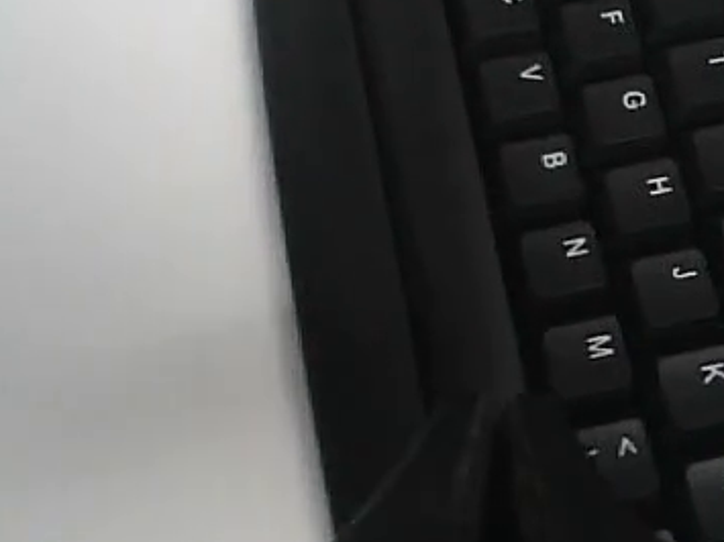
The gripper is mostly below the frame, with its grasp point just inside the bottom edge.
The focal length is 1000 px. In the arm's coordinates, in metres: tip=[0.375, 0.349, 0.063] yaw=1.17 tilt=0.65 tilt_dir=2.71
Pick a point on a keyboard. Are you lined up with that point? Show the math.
Keyboard: at (645, 145)
Spot straight below the gripper: (477, 527)
Gap right in the image ≈ 0.033 m
Gap up in the image ≈ 0.074 m
Image right, in the arm's axes = (cos(yaw), sin(yaw)) = (cos(1.17), sin(1.17)) = (0.390, 0.921)
Image up, in the arm's axes = (-sin(yaw), cos(yaw)) = (-0.921, 0.390)
Move = gap right · image right + gap up · image up = 0.033 · (0.390, 0.921) + 0.074 · (-0.921, 0.390) = (-0.055, 0.059) m
New position = tip + move = (0.375, 0.349) + (-0.055, 0.059) = (0.320, 0.408) m
Distance to move = √((-0.055)² + 0.059²) = 0.081 m
Lined up (within 0.02 m)? 0.081 ≥ 0.02, so no
